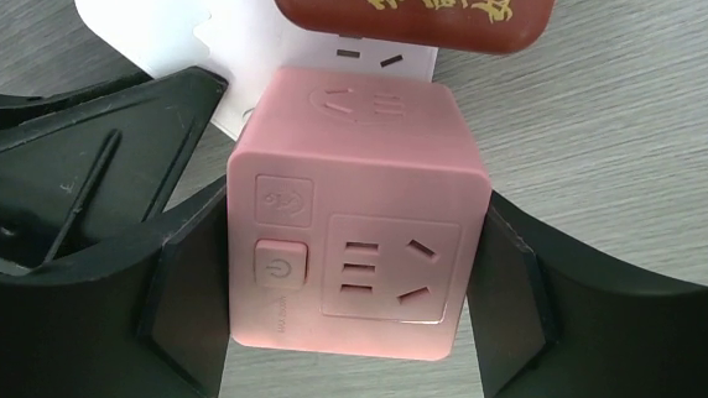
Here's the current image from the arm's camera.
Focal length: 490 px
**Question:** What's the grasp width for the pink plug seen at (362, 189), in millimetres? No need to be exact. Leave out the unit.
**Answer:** 56

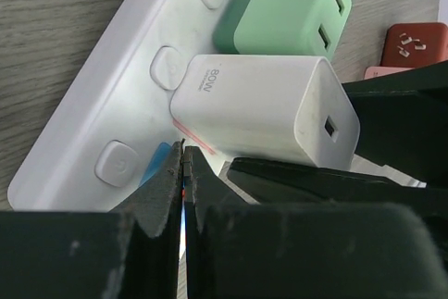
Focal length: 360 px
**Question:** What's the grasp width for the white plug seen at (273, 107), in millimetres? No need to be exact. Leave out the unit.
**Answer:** 37

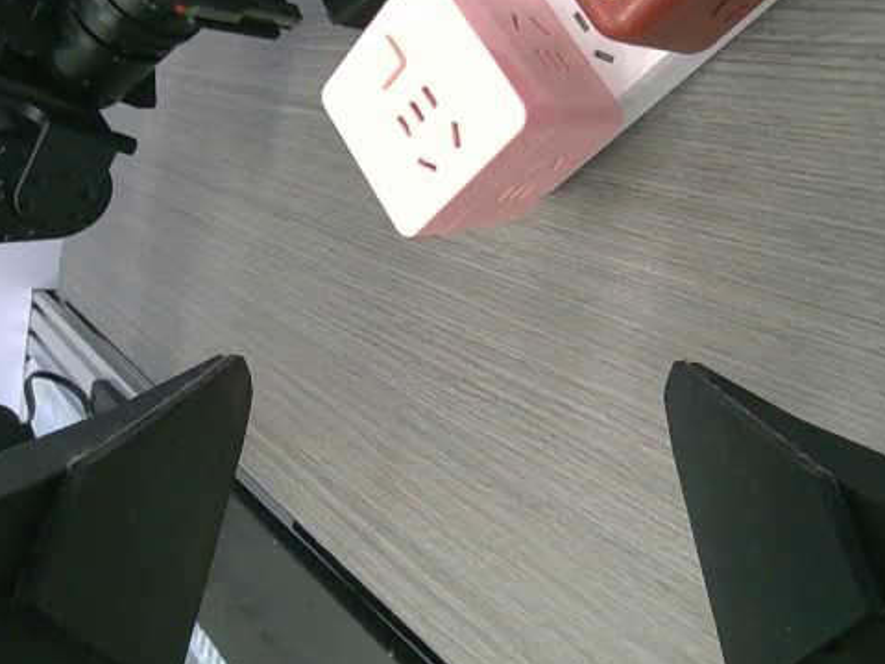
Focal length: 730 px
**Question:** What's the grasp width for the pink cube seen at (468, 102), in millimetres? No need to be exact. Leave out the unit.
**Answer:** 79

